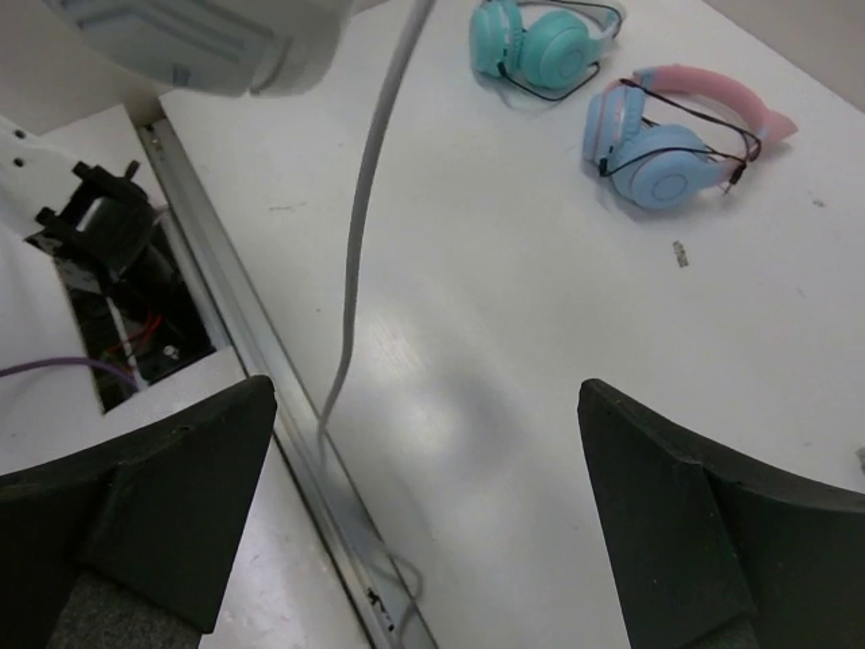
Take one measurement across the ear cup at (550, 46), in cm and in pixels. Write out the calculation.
Real size ≈ 8.2 cm
Endpoints: (530, 29), (583, 75)
Apparent size = sqrt((583 - 530)^2 + (75 - 29)^2) = 70 px
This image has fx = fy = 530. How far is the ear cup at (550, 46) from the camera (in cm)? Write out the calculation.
Depth = focal length * real size / apparent size = 530 * 8.2 / 70 = 62.1 cm
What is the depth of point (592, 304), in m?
0.510
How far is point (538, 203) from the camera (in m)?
0.569
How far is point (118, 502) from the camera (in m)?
0.079
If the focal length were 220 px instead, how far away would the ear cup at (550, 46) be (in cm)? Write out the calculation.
Depth = focal length * real size / apparent size = 220 * 8.2 / 70 = 25.8 cm
